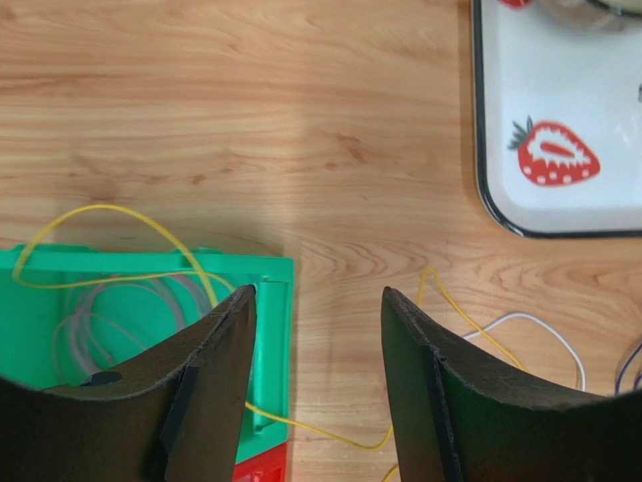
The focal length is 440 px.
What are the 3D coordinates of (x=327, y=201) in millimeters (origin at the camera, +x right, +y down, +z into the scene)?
(5, -28, 314)

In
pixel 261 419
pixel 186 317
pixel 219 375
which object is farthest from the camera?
pixel 186 317

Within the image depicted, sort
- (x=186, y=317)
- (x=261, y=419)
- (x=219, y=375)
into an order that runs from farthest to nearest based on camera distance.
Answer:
(x=186, y=317) → (x=261, y=419) → (x=219, y=375)

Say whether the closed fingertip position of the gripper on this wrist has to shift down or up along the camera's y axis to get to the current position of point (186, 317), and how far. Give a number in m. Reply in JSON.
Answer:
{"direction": "down", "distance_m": 0.034}

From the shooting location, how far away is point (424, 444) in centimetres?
8.8

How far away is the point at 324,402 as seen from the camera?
315 mm

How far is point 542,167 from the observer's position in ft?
1.020

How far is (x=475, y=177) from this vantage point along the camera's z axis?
314 millimetres

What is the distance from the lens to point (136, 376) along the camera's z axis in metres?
0.074

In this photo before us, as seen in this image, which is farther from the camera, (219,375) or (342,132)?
(342,132)

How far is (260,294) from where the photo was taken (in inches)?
10.67

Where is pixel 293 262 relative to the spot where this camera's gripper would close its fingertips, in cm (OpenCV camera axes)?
(-1.9, -0.5, 16.5)

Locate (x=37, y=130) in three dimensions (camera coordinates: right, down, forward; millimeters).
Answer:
(-206, -80, 312)

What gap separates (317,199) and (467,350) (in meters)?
0.230

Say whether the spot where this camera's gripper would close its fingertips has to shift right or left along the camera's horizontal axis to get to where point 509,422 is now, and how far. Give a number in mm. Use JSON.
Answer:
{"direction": "right", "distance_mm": 22}

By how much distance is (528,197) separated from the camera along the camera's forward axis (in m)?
0.311

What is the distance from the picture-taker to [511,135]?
31.1cm

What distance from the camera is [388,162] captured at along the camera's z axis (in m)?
0.314

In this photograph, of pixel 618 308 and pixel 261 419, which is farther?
pixel 618 308

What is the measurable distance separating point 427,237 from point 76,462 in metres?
0.288

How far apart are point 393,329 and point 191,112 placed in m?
0.249

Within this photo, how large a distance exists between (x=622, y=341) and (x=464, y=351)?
29.9cm

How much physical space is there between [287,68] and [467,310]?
8.61 inches

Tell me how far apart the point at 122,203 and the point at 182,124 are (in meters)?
0.072

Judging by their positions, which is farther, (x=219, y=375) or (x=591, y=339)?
(x=591, y=339)

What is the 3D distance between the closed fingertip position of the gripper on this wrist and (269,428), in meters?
0.157

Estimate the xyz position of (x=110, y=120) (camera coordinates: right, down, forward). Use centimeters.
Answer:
(-15.2, -8.7, 31.2)
